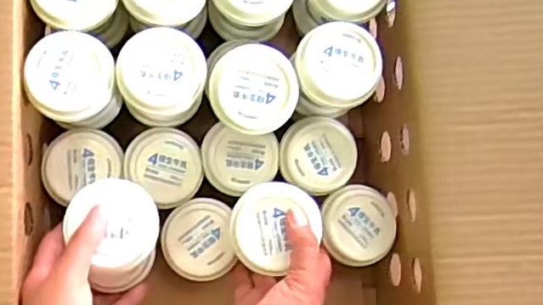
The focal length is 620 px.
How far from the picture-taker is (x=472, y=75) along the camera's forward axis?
48.8cm

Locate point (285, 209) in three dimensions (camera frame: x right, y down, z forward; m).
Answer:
(0.011, 0.044, 0.478)

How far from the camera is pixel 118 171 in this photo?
53.4cm

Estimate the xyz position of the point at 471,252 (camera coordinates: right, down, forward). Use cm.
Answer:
(15.1, 7.6, 47.6)

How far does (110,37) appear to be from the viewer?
0.544m

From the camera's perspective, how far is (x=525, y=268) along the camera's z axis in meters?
0.471

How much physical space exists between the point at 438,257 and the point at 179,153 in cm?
23.3

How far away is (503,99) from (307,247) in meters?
0.192

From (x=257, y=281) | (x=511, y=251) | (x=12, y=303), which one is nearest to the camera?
(x=12, y=303)

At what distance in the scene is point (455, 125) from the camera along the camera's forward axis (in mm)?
487

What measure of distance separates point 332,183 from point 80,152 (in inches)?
8.89

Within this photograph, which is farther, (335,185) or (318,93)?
(335,185)

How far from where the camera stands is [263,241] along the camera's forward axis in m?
0.478

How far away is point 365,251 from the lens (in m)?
0.553

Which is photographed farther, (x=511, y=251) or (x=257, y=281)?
(x=257, y=281)

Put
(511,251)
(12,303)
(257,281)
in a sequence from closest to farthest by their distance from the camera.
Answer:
1. (12,303)
2. (511,251)
3. (257,281)

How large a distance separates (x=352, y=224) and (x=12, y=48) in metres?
0.319

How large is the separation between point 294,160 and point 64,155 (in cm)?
20.2

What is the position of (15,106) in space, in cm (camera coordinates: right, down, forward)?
(-19.2, -3.4, 45.3)

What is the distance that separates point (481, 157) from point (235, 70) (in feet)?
0.661

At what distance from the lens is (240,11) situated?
0.500 m

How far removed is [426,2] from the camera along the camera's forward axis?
1.623ft

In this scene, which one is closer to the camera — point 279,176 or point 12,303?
point 12,303
